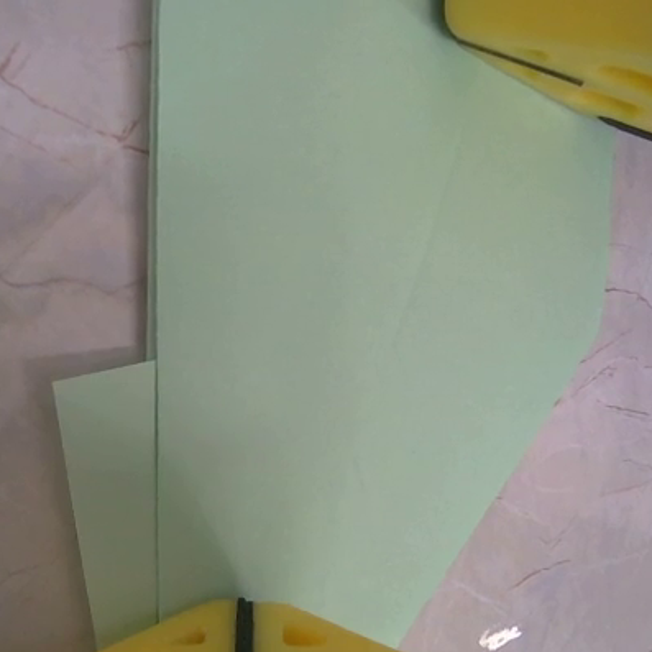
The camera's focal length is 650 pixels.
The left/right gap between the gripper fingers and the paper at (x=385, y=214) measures 21 millimeters to the right.
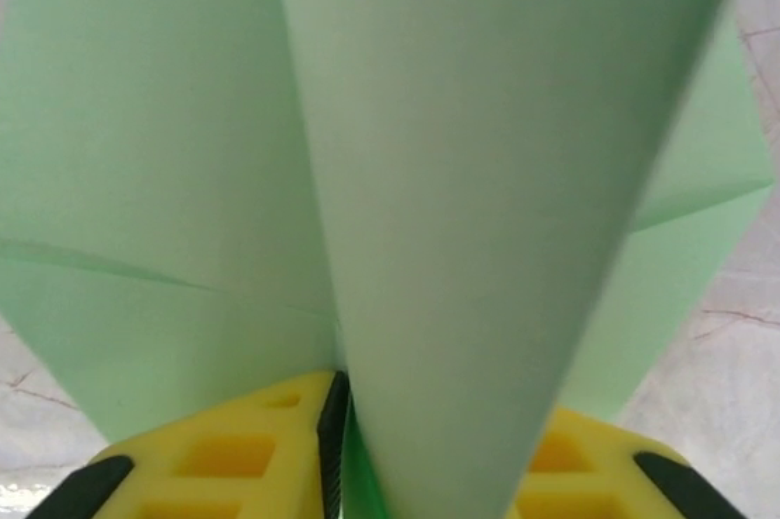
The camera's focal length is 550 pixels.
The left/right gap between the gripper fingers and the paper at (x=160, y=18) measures 30 millimeters to the left.
